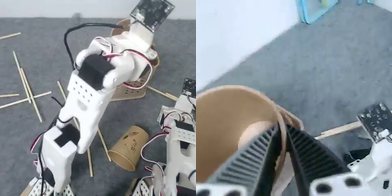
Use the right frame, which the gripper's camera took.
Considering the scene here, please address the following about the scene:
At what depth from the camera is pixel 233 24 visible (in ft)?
1.404

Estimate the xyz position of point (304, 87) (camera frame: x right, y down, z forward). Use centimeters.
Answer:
(2.2, -2.2, 41.2)

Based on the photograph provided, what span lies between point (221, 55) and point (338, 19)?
12.51 inches

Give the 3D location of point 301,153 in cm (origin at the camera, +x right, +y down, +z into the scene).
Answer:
(0.4, 2.9, 9.7)

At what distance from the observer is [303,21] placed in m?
0.523

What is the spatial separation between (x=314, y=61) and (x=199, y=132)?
1.105ft

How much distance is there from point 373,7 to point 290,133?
527 mm

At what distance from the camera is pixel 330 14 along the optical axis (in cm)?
51.1

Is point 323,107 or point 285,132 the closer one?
point 285,132

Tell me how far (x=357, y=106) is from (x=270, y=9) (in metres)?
0.316

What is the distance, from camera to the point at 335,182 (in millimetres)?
73

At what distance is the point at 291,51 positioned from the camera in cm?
46.3

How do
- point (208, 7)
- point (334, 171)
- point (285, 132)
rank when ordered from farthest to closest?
1. point (208, 7)
2. point (285, 132)
3. point (334, 171)

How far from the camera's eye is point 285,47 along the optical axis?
1.542 ft

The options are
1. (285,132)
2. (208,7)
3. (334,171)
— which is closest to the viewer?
(334,171)

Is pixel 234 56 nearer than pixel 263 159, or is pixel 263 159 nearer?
pixel 263 159

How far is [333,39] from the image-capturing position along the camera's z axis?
46.9 cm

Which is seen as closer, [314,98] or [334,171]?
[334,171]

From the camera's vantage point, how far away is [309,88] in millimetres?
409

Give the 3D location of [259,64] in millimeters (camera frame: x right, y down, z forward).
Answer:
(-85, -81, 454)

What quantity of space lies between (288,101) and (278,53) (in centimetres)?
13.9

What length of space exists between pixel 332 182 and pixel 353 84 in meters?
0.357

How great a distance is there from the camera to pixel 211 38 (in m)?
0.410
